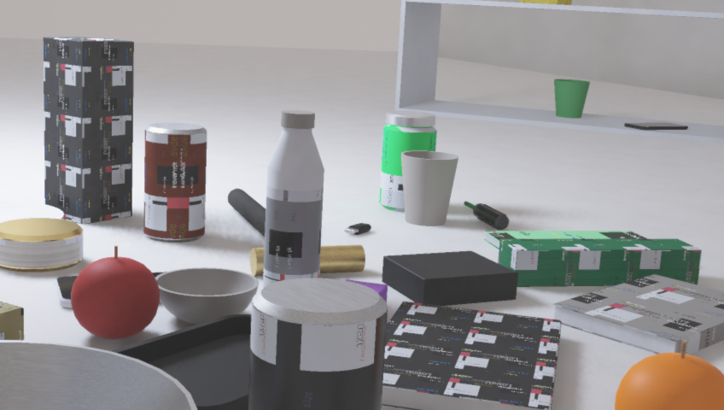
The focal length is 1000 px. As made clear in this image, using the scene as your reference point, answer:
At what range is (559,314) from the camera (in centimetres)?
86.6

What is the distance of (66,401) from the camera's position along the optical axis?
23.79 inches

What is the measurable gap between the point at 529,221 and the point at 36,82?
1893 millimetres

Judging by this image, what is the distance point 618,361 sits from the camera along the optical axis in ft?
2.549

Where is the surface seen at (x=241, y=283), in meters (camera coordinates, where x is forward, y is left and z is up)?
(0.850, 0.103, -0.067)

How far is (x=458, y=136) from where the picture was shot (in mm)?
2106

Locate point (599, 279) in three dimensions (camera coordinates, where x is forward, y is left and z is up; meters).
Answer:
(0.990, -0.236, -0.074)

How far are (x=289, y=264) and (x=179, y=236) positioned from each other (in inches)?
8.79

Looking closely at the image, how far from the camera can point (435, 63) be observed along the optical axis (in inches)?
108.17

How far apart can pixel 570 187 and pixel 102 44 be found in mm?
773

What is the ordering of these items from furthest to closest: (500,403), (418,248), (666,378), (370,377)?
(418,248), (500,403), (666,378), (370,377)

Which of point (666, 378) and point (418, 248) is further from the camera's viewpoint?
point (418, 248)

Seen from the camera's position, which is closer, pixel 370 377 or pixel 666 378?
pixel 370 377

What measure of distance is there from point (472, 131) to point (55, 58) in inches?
48.10

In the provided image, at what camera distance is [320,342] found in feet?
1.498

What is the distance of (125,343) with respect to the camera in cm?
75.6

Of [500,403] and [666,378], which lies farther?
[500,403]

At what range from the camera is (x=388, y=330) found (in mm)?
775

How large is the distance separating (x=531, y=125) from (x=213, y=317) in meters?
1.688

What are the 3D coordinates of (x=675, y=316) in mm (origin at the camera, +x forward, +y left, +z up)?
(850, -267, -95)

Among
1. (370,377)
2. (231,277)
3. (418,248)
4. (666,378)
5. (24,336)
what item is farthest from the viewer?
(418,248)

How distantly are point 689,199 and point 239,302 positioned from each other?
92.9cm

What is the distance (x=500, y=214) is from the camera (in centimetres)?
121.7
